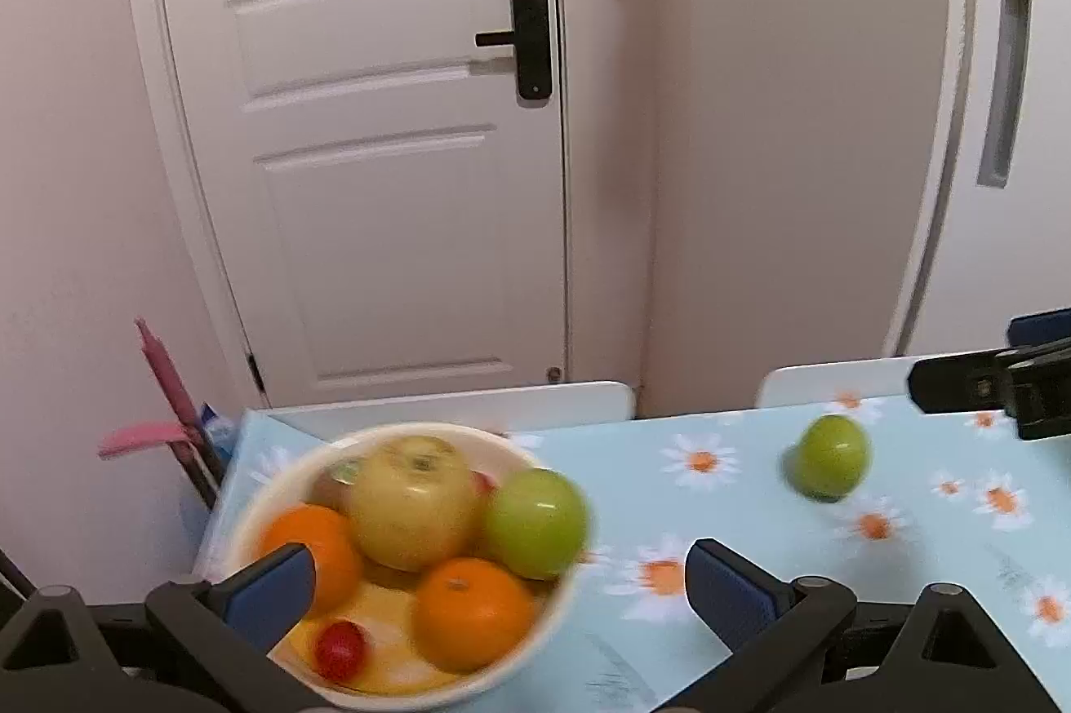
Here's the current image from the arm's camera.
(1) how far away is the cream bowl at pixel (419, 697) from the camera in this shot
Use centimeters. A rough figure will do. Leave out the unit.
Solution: 25
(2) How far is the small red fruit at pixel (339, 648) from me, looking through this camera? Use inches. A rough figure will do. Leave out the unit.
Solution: 11
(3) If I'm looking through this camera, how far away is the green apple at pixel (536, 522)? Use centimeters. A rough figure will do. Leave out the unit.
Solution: 28
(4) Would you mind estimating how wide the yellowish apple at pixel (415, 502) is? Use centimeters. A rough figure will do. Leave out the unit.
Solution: 7
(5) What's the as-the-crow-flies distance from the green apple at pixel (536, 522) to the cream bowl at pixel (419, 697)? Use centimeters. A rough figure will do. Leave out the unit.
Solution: 10
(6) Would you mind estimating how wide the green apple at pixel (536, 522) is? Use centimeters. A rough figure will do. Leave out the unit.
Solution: 5
